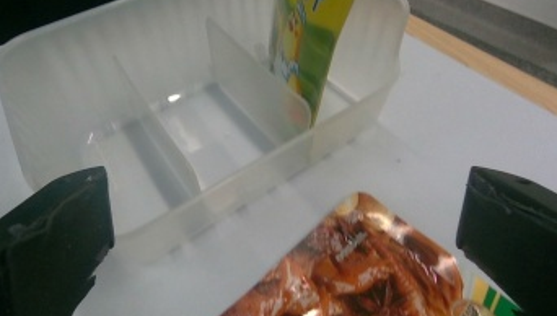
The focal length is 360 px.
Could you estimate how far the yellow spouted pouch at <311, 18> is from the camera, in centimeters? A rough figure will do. 19
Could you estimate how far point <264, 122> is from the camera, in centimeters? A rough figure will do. 27
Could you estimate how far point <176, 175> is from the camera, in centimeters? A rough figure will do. 25
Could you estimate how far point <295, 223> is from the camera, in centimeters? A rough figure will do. 23
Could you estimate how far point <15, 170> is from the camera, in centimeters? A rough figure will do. 26
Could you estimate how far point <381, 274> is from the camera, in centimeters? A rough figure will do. 20
